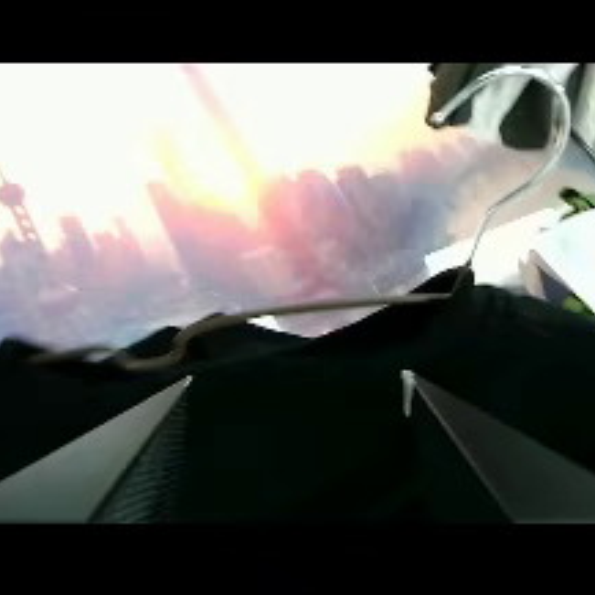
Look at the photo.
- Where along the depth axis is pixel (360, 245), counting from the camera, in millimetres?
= 881
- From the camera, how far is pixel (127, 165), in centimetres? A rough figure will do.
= 83
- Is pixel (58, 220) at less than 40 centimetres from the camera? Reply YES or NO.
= NO
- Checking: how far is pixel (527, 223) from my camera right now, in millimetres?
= 1003
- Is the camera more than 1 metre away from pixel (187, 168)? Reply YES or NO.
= NO
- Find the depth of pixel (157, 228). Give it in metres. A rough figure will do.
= 0.80
